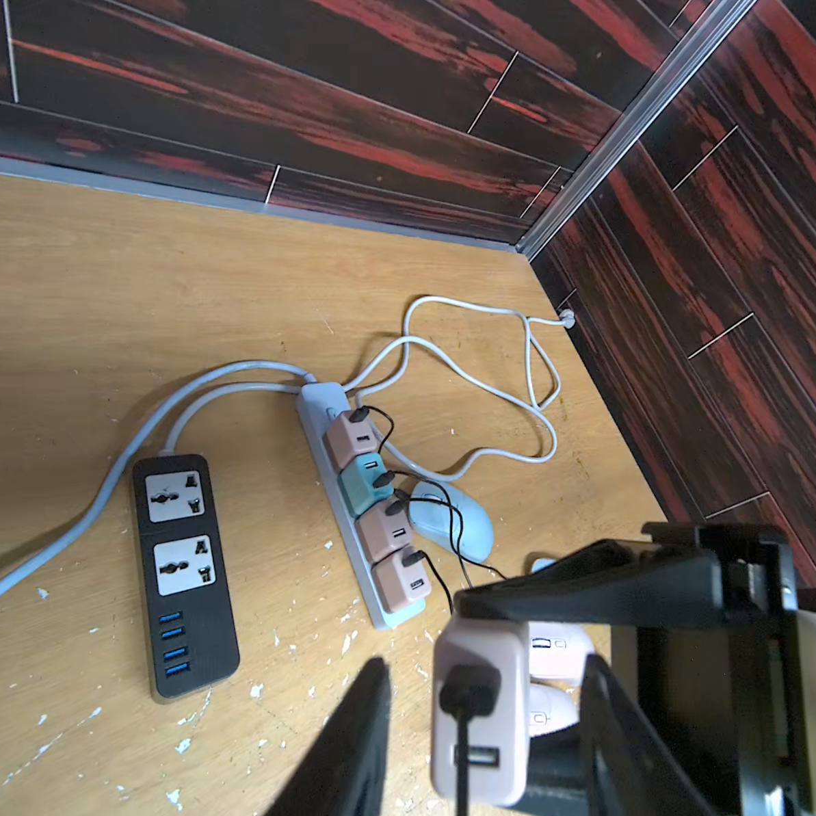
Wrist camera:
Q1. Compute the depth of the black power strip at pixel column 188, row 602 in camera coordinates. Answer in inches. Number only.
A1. 12.6

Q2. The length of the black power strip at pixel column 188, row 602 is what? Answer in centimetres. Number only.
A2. 15.8

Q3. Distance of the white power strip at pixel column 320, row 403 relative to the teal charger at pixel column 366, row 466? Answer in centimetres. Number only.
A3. 9.3

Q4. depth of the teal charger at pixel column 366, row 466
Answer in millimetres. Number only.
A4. 408

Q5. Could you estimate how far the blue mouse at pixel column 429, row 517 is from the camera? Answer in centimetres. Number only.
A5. 46.7

